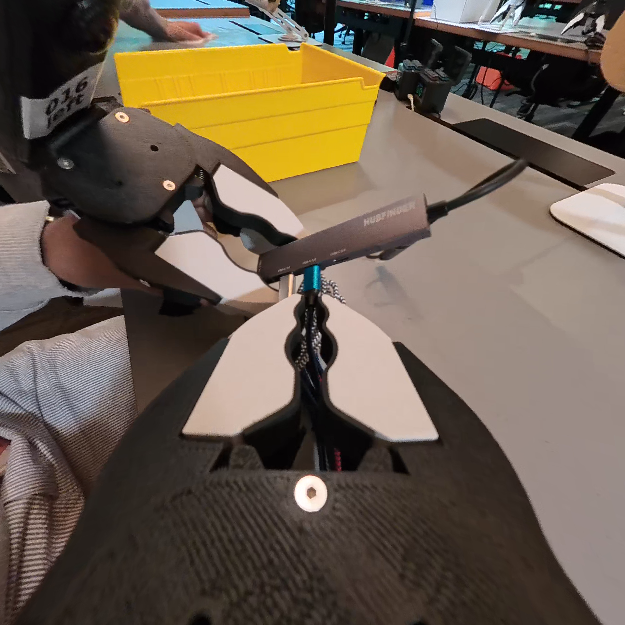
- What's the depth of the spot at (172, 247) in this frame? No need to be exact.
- 14 centimetres.
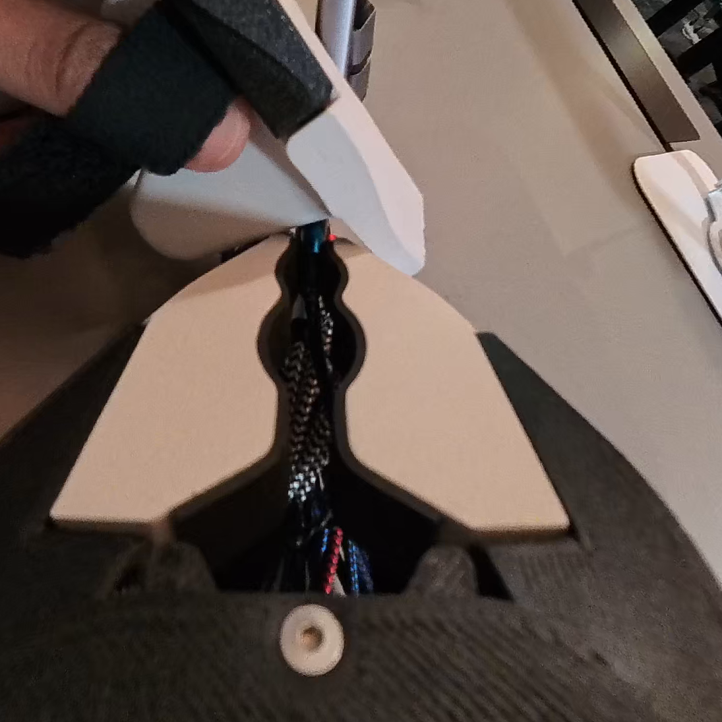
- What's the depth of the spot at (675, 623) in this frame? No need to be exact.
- 6 centimetres.
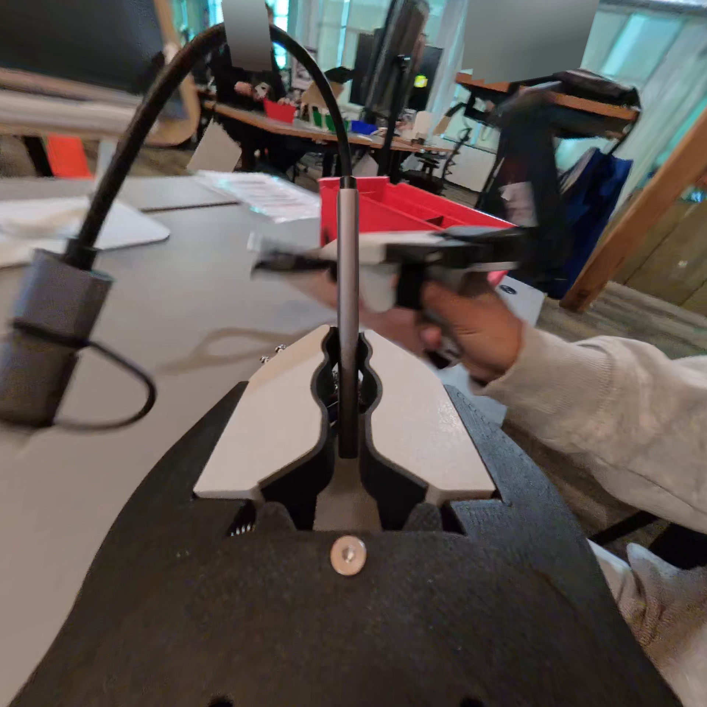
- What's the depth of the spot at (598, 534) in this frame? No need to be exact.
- 76 centimetres.
